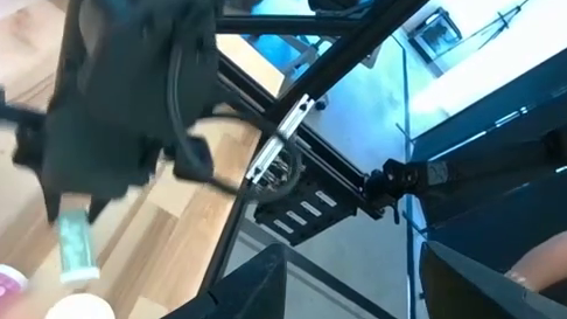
Question: Should a rope on the white cap located at column 79, row 313 be pulled rightwards to centre it in the frame?
Answer: Yes.

Question: If I draw an arrow from the gripper to the white cap located at column 79, row 313, does it point left or right?
Answer: Left.

